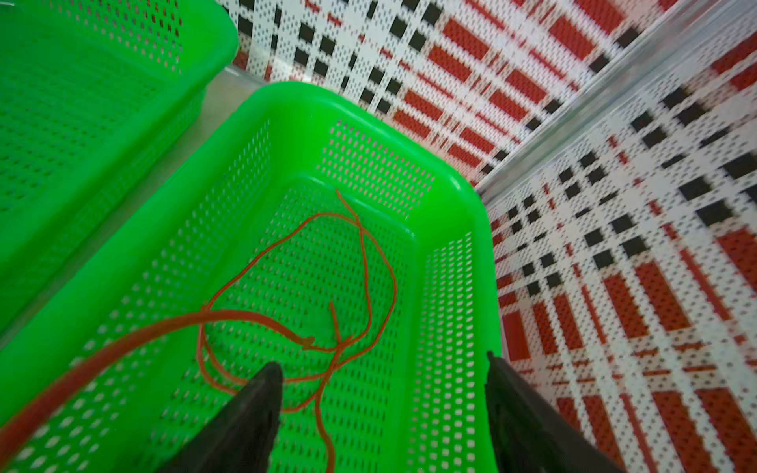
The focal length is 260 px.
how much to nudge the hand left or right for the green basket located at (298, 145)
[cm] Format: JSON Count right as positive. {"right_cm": -9.6}
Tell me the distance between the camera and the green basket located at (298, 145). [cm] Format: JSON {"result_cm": 29.7}
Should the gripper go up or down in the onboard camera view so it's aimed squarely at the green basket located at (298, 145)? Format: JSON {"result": "up"}
